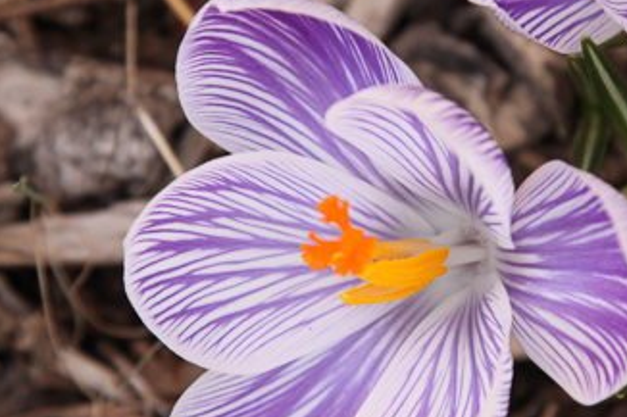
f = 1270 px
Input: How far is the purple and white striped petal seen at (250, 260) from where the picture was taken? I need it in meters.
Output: approx. 0.170 metres
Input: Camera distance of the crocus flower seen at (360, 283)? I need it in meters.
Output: approx. 0.175 metres
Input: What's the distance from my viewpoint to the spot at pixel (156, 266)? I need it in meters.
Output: approx. 0.165 metres
